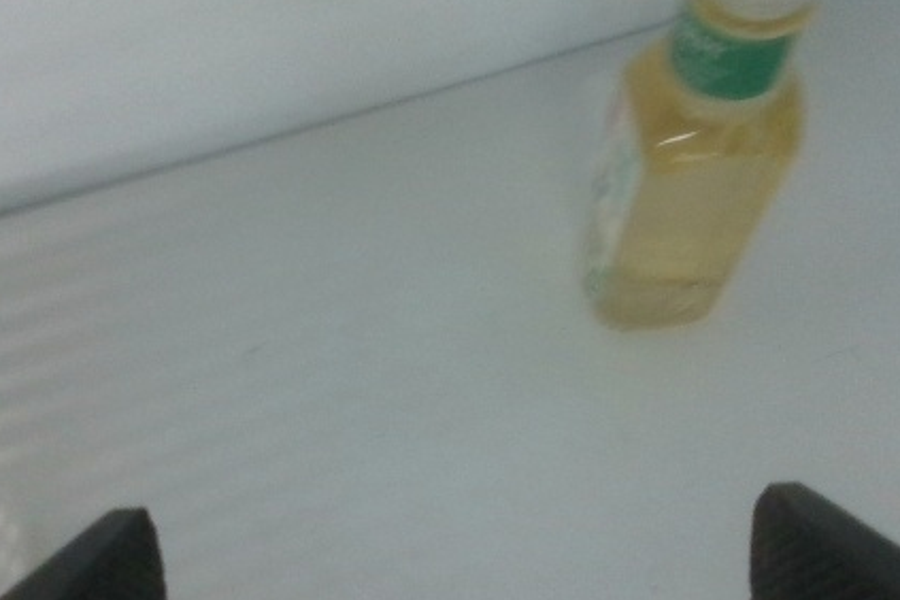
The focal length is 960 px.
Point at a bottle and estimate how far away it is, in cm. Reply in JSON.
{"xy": [707, 113], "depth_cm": 31.9}
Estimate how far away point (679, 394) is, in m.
0.440
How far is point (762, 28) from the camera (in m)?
0.282
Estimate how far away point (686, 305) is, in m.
0.438
